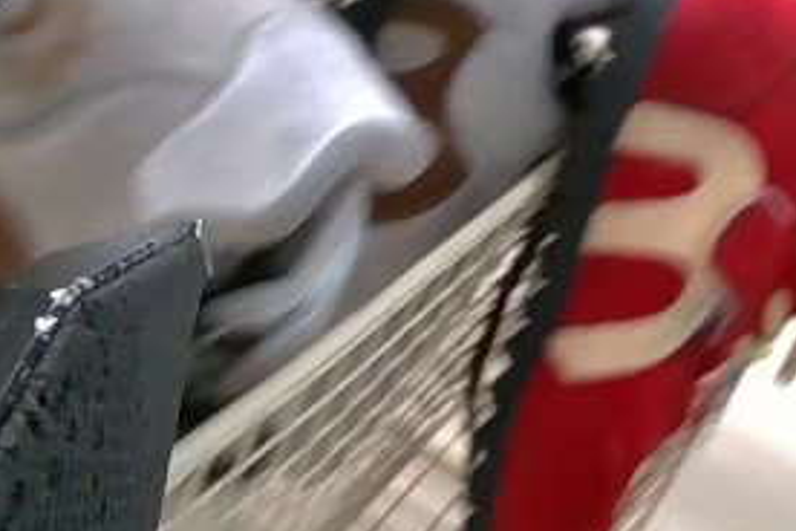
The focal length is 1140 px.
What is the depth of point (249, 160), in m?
0.160
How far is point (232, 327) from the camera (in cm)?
18.0
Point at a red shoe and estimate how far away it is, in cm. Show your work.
Position in the image: (736, 73)
Edges: (534, 239), (745, 340)
Span in pixels = √((745 - 534)² + (340 - 239)²) = 234 px
Physical span ≈ 5.6 cm
Distance from the camera = focal length × physical span / span in pixels = 1140 × 5.6 / 234 = 27.3 cm
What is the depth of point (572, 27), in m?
0.276
